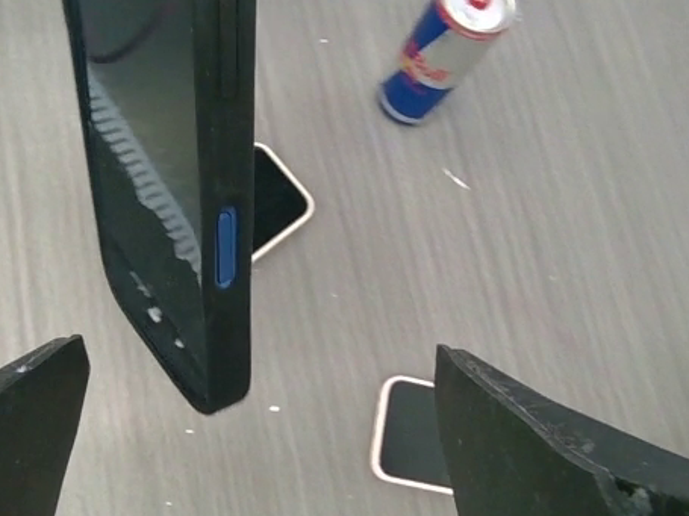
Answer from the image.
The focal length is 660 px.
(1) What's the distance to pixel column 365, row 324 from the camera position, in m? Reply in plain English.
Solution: Along the camera's viewing axis, pixel column 365, row 324 is 0.501 m out.
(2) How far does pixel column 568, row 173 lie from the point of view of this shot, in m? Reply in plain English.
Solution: The camera sees pixel column 568, row 173 at a depth of 0.589 m.
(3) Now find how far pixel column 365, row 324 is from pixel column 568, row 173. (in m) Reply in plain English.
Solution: Straight-line distance, pixel column 568, row 173 to pixel column 365, row 324: 0.232 m.
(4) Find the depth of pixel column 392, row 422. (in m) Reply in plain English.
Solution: The distance between the lens and pixel column 392, row 422 is 0.478 m.
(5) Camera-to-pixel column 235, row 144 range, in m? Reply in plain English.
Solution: The camera depth at pixel column 235, row 144 is 0.120 m.
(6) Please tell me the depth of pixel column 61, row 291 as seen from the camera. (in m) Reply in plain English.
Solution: From where the picture was taken, pixel column 61, row 291 is about 0.445 m away.
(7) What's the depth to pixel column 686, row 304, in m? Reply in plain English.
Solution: From the lens, pixel column 686, row 304 is about 0.585 m away.
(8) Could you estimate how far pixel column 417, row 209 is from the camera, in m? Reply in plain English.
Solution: Pixel column 417, row 209 appears at a camera distance of 0.540 m.
